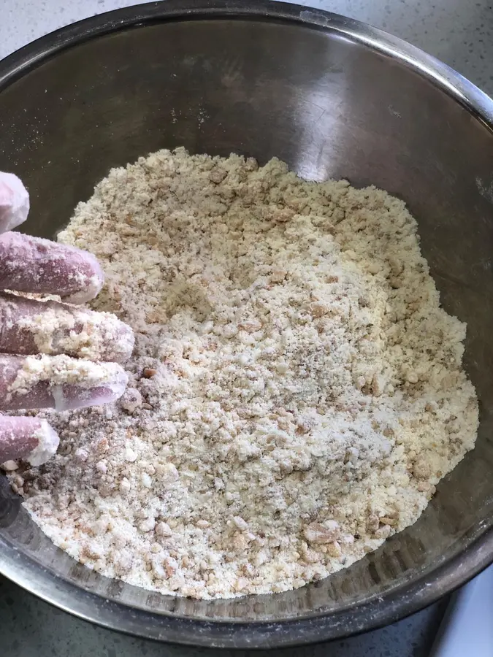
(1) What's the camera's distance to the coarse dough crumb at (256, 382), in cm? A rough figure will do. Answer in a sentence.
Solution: The picture puts the coarse dough crumb at (256, 382) at a depth of 34 centimetres.
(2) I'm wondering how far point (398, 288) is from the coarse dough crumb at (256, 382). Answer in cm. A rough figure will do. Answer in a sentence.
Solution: Point (398, 288) lies at a distance from the coarse dough crumb at (256, 382) of about 8 centimetres.
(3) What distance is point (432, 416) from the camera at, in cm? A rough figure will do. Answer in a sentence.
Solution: The distance between the lens and point (432, 416) is 35 centimetres.
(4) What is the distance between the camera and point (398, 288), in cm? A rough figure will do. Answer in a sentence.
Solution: In this image, the depth of point (398, 288) is roughly 38 centimetres.
